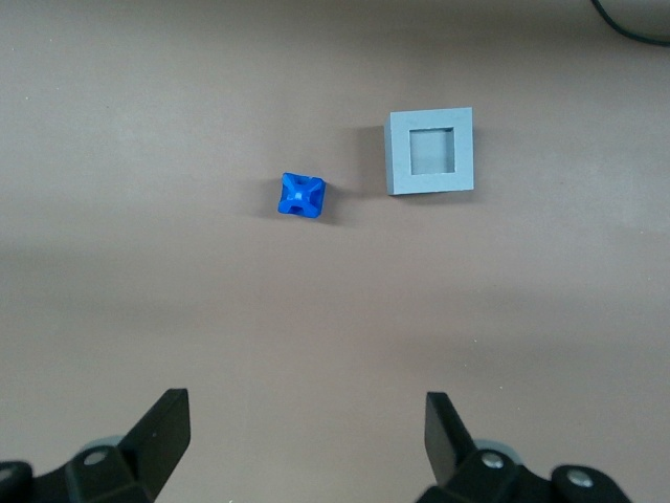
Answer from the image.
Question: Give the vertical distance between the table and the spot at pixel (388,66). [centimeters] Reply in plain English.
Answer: Its height is 0.0 cm.

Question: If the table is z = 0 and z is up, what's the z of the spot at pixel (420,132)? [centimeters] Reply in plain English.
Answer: Its height is 6.8 cm.

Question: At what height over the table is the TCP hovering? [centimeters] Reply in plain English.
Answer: The drop is 39.1 cm.

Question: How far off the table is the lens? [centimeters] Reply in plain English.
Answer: The camera is at 53.8 cm.

